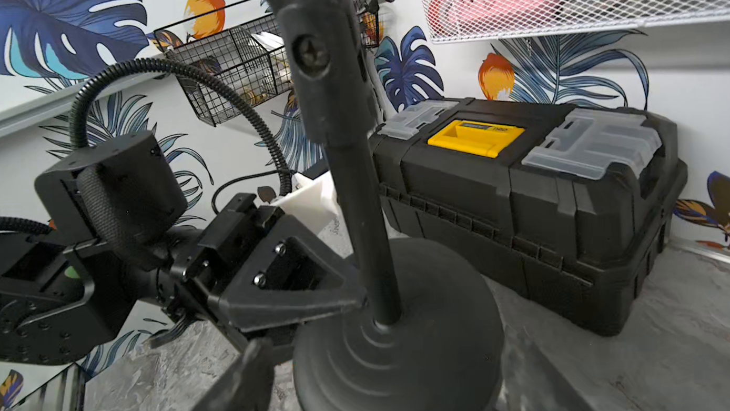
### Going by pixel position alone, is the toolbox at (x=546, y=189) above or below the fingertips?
In the image, the toolbox at (x=546, y=189) is above the fingertips.

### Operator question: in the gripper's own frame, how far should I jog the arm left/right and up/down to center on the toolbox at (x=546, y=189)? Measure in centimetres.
The alignment correction needed for the toolbox at (x=546, y=189) in the tool frame is 15.5 centimetres to the right and 10.0 centimetres down.

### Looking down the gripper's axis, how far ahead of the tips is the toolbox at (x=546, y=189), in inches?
9.8 inches.

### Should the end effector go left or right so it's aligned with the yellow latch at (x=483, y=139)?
Right.

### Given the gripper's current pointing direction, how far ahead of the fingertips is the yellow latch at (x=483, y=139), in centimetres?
37.7 centimetres more.

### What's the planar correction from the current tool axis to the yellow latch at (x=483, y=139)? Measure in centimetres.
Move 11.9 centimetres to the right and 10.5 centimetres down.

